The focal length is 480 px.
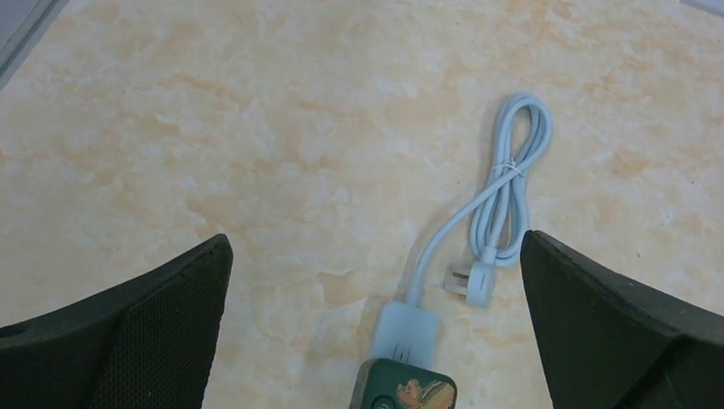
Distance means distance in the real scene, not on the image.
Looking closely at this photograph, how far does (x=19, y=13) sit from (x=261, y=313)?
0.361 m

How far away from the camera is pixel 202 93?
431 mm

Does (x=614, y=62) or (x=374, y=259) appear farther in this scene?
(x=614, y=62)

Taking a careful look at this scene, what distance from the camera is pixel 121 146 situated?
406 mm

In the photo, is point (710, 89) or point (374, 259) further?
point (710, 89)

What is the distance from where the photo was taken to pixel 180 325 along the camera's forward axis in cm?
11.1

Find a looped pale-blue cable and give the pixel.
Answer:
[509,173]

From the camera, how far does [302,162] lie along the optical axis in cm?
42.3

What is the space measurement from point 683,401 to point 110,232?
39.7 centimetres

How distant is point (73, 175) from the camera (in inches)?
15.46

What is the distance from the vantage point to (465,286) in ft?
1.331

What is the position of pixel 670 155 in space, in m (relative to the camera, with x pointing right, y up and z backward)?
(0.319, 0.050, -0.479)

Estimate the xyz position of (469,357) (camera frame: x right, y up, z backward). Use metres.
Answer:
(0.087, -0.123, -0.389)

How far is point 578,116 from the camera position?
0.479 meters

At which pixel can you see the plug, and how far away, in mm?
[479, 282], 376 mm

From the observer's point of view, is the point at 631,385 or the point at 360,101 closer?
the point at 631,385

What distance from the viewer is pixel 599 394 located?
9.7cm

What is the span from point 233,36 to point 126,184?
17.1 cm

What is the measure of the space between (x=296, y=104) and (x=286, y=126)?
0.082 feet
